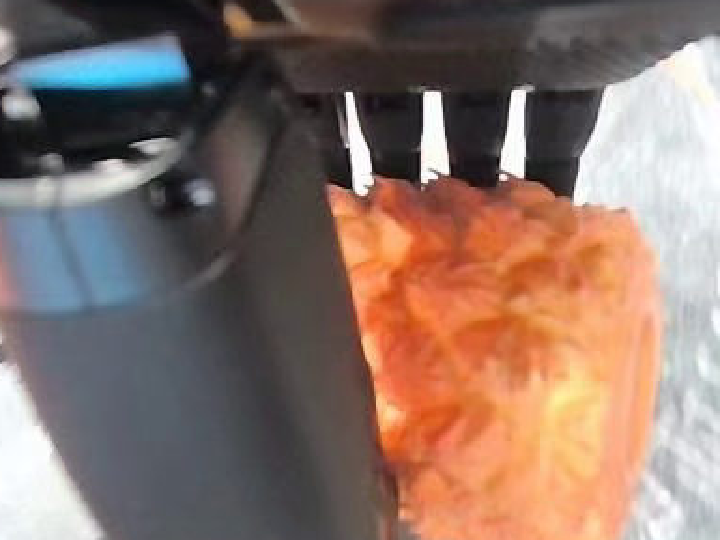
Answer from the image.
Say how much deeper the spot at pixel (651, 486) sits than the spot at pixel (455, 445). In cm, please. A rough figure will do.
5
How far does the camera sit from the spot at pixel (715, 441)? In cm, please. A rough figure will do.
14
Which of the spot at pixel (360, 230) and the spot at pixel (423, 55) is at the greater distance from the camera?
spot at pixel (360, 230)
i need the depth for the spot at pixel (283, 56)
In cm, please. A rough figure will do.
6
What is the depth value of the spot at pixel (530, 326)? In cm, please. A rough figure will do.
10
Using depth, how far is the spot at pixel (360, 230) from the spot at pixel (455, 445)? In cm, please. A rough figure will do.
4
